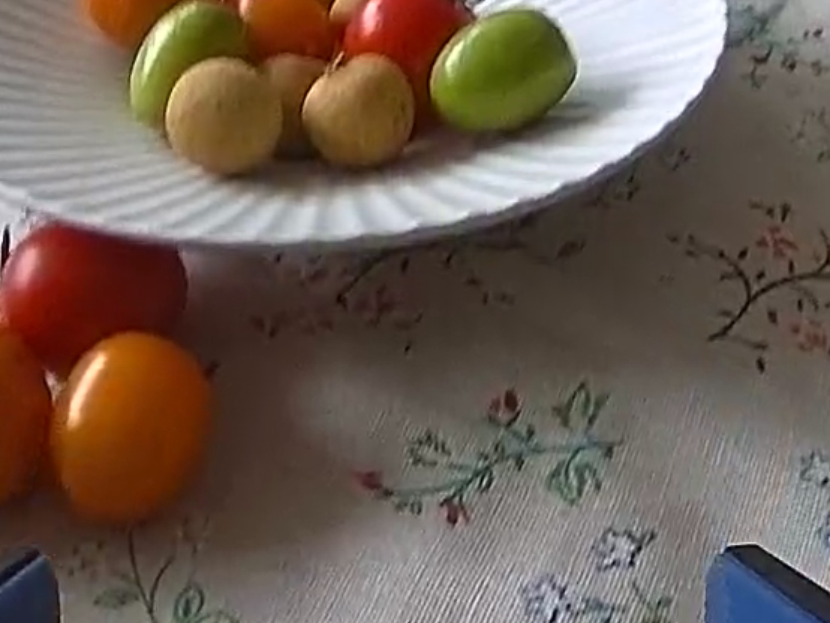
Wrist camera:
Can you estimate how wide the green fruit @ [504, 71] actually is? In meters, please. Just the number.
=> 0.033
For this photo, is the plate or the red tomato @ [71, 288] closer to the camera?
=> red tomato
